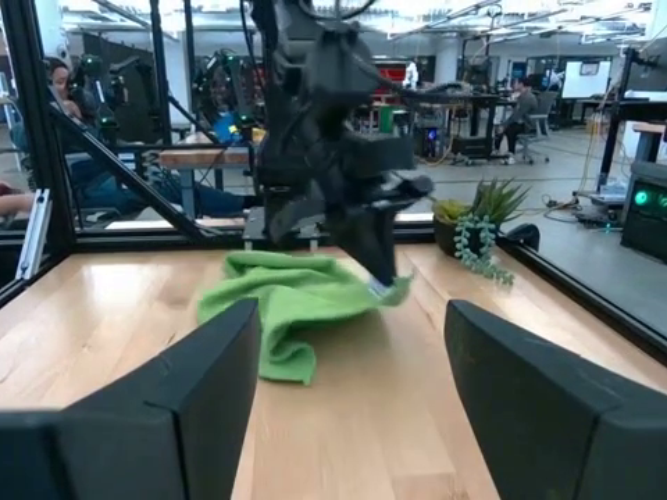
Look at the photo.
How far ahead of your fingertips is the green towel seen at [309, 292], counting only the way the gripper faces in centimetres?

39.3 centimetres

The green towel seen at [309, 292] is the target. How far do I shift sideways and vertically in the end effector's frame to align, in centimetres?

left 1.7 centimetres and down 18.1 centimetres

